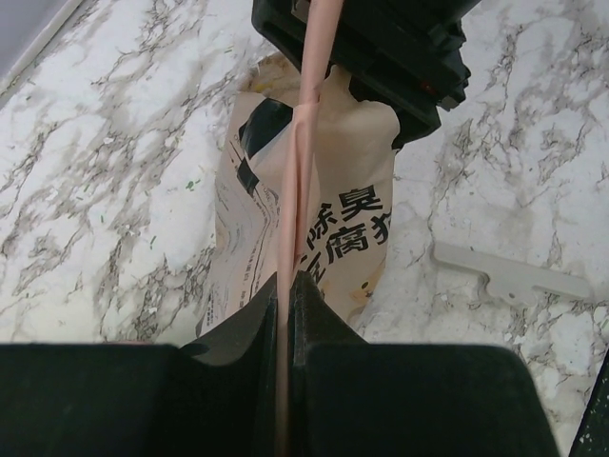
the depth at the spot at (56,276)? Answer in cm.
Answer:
about 38.8 cm
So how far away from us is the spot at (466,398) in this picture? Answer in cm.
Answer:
about 3.0 cm
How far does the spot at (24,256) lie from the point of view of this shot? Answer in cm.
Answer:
about 39.6 cm
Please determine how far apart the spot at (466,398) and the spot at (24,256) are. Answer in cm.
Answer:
about 48.5 cm
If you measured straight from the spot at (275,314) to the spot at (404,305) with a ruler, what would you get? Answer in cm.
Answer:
about 28.6 cm
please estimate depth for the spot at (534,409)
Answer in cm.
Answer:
about 3.0 cm
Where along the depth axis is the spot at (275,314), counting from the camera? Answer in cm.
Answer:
about 10.0 cm
